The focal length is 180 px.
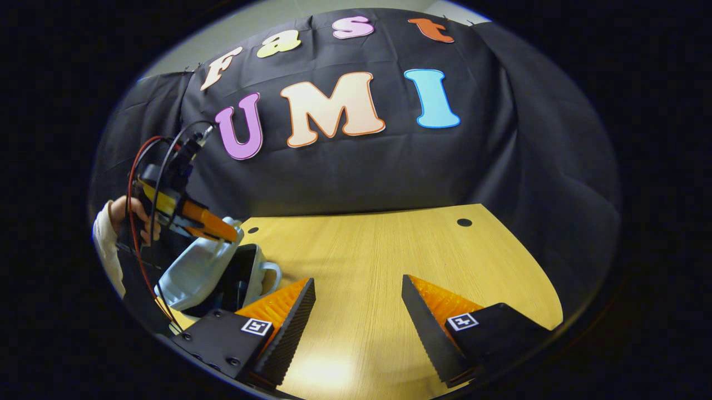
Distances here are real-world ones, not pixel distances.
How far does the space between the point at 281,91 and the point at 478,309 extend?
2.865 ft

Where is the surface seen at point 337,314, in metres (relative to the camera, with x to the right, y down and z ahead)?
(-0.041, 0.267, 0.314)

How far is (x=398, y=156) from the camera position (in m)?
0.619

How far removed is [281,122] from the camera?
1.961 ft

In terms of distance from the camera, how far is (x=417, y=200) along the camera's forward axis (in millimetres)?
687

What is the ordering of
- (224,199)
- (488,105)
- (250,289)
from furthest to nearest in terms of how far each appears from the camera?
(224,199) > (488,105) > (250,289)

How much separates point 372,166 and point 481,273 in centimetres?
53.9

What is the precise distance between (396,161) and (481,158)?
0.378 m

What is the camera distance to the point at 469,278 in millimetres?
339

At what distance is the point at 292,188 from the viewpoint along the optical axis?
0.712 m

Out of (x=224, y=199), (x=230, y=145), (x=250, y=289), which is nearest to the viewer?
(x=250, y=289)

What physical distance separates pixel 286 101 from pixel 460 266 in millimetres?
885

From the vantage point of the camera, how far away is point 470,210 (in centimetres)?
63.3

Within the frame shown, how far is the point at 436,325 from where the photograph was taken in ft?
0.222

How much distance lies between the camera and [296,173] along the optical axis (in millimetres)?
681

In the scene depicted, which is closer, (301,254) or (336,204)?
(301,254)

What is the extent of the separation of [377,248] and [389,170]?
1.068 feet

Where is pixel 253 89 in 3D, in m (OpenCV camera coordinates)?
(-0.471, -0.604, 0.541)

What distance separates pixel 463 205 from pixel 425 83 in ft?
1.980

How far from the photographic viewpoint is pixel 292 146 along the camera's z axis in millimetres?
635

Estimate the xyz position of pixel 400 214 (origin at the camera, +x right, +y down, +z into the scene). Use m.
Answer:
(0.177, 0.039, 0.691)

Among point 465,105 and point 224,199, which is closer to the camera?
point 465,105

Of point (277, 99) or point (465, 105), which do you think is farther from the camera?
point (277, 99)
